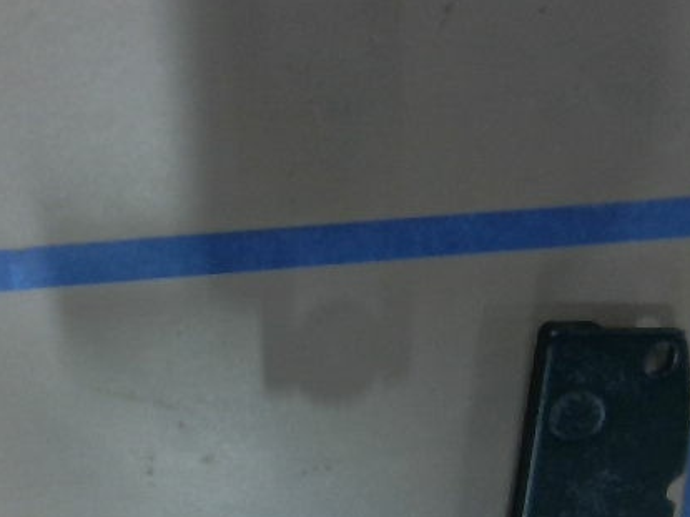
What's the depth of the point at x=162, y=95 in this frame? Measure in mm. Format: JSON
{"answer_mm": 165}
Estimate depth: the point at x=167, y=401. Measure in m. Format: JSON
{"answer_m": 0.185}
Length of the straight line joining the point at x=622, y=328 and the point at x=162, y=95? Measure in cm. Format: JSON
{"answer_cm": 12.1}
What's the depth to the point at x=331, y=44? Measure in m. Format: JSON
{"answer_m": 0.168}
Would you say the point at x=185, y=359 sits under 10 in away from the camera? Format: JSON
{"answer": true}
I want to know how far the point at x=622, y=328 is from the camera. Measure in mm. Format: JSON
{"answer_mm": 191}
